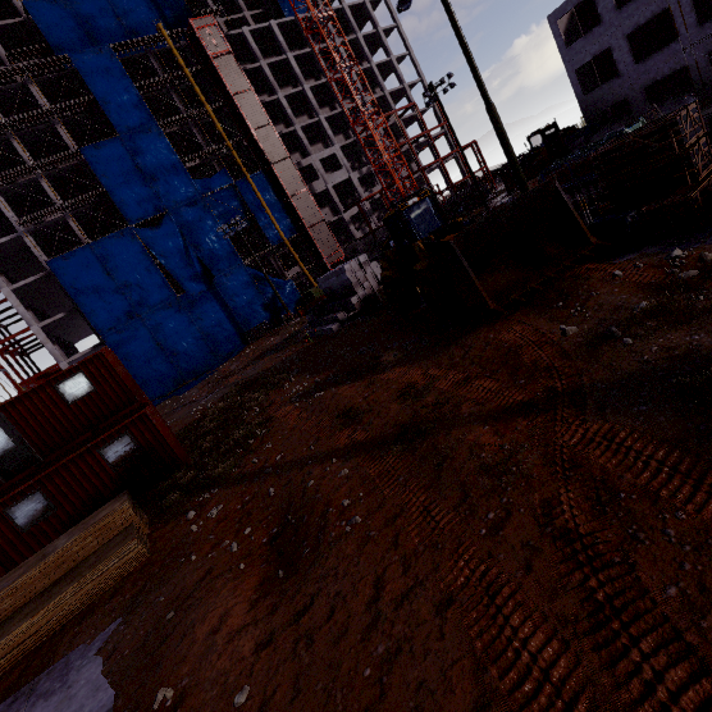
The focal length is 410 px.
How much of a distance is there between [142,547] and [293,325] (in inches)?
1152

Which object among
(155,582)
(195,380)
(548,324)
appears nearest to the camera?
(155,582)

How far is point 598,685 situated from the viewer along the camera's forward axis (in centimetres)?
334

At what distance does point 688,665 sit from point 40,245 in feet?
176

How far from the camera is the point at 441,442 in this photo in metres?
7.58

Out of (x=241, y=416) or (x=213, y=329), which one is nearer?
(x=241, y=416)

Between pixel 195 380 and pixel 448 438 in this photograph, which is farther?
pixel 195 380

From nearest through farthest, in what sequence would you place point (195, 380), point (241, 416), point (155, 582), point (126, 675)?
point (126, 675) < point (155, 582) < point (241, 416) < point (195, 380)

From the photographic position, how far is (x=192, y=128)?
4519cm

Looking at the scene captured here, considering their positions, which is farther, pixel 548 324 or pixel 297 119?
pixel 297 119

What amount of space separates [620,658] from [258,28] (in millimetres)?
64369

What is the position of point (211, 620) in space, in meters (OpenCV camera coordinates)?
(-2.20, 4.03, 6.31)

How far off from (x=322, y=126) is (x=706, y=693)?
198 ft

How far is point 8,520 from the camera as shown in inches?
494

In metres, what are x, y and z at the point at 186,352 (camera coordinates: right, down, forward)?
(-17.65, -0.38, 42.68)

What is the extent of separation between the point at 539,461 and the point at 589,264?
7.90m

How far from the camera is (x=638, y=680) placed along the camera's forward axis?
3.20 metres

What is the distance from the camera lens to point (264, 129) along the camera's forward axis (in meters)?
46.2

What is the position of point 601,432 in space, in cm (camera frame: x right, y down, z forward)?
(345, 107, 577)

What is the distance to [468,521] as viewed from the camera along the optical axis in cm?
561

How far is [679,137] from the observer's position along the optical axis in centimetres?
1043

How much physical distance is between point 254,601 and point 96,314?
40.6 m

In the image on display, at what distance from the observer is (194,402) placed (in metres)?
28.7
